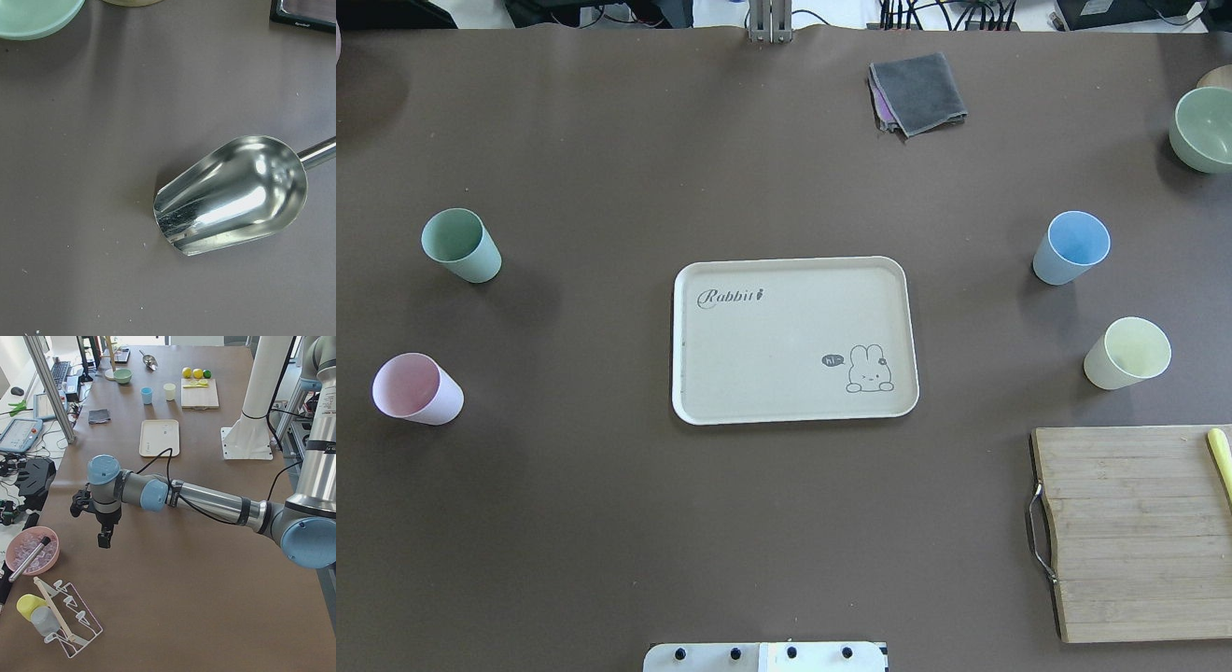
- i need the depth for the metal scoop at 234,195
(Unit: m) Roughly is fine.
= 0.37
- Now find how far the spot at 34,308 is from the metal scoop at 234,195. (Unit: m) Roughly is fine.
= 0.22
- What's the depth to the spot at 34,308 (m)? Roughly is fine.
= 0.37
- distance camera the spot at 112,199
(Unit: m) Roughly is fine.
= 0.38
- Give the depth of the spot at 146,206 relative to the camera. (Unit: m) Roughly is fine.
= 0.38
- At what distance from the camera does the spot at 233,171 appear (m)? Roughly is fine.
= 0.37
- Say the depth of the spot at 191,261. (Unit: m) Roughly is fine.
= 0.39
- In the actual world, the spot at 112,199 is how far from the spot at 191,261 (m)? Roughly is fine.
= 0.10
